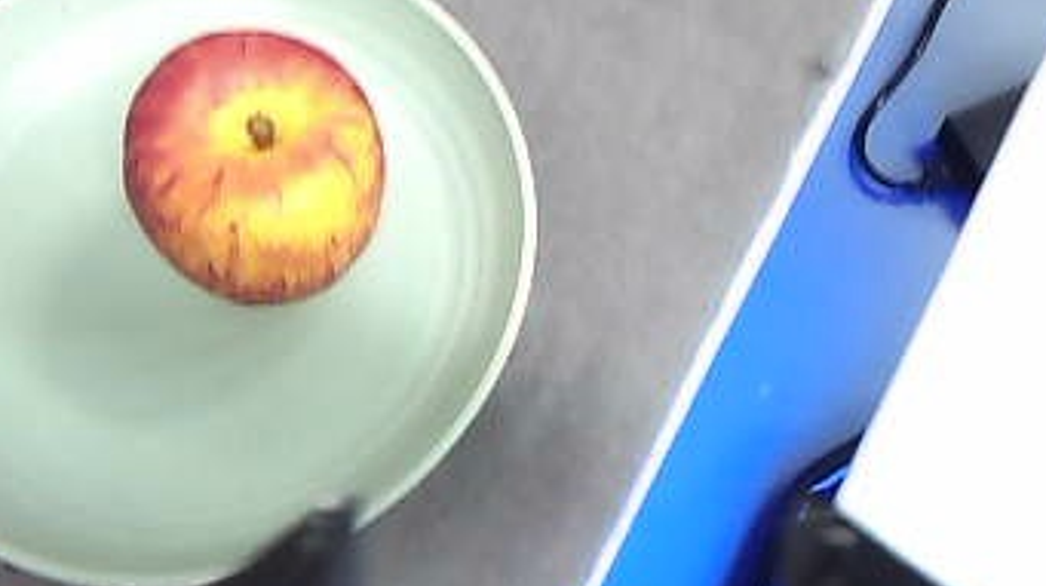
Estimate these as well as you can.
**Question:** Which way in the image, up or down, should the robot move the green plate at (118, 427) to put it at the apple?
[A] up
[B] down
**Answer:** A

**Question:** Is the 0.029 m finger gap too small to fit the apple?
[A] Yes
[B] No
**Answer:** A

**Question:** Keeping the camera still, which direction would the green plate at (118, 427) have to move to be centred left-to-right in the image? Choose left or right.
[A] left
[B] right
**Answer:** B

